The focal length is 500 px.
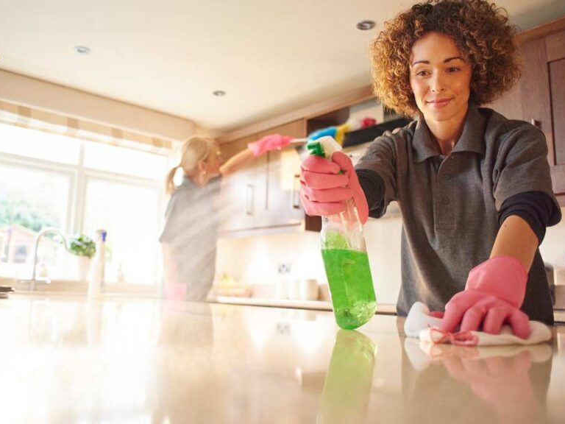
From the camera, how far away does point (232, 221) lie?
4.29m

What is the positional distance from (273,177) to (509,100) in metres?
1.80

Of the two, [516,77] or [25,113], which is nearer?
[516,77]

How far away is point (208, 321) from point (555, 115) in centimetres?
241

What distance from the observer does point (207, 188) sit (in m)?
3.06

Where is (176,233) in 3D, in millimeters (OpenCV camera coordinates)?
(-636, 130, 2950)

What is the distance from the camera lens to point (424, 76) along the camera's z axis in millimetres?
1111

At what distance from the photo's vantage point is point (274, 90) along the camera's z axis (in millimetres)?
3857

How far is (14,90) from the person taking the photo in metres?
3.68

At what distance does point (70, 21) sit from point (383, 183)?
8.59 feet

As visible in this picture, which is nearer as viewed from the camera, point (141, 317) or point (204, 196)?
point (141, 317)

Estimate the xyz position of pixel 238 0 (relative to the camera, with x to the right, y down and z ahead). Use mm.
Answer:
(-240, -1151, 2707)

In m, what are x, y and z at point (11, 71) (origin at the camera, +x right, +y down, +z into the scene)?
(-2.05, -1.07, 3.65)

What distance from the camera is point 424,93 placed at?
1.11 metres

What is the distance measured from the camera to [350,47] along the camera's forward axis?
3.17m

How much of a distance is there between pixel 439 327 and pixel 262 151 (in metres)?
2.17

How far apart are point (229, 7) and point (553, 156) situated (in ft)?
6.07

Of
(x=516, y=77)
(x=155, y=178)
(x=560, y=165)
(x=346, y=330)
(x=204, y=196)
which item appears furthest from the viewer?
(x=155, y=178)

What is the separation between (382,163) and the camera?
3.62ft

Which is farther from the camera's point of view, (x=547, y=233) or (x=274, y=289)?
(x=274, y=289)

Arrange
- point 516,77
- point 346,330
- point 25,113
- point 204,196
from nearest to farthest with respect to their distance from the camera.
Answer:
point 346,330 → point 516,77 → point 204,196 → point 25,113

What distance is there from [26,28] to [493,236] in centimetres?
305

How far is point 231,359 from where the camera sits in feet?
1.05
